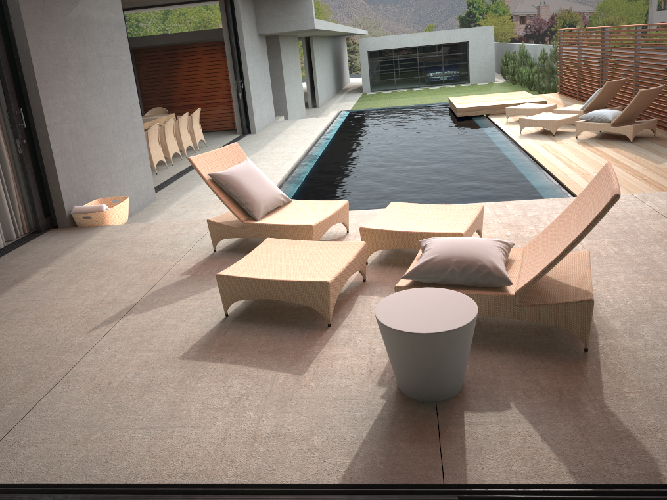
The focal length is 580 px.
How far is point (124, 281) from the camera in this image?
179 inches

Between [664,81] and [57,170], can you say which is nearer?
[57,170]

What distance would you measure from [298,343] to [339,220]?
1760 millimetres

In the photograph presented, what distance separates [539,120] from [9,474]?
9.72 m

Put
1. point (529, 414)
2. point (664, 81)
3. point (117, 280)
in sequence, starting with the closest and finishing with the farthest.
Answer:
1. point (529, 414)
2. point (117, 280)
3. point (664, 81)

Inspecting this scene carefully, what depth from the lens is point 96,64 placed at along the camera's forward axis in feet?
22.3

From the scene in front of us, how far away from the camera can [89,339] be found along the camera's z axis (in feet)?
12.0

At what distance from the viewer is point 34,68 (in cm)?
565

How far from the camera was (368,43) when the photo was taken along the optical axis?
29.1 meters

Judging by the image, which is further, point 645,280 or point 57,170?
point 57,170

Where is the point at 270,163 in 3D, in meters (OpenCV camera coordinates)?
(-1.11, -1.52, 10.13)

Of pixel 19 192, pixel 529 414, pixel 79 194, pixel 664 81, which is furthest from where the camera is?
pixel 664 81

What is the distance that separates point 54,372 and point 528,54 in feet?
81.6

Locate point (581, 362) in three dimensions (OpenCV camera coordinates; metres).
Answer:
(1.21, 0.55, 2.90)

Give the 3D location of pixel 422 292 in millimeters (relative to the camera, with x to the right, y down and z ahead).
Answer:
(439, 206, 2903)

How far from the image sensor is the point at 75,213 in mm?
6160

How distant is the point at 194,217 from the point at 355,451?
525 cm

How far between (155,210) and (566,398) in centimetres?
628

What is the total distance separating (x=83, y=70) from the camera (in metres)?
6.51

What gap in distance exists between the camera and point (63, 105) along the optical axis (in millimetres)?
6120

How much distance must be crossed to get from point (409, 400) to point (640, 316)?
149 cm

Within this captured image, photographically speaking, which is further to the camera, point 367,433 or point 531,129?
point 531,129

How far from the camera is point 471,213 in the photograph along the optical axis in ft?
14.5
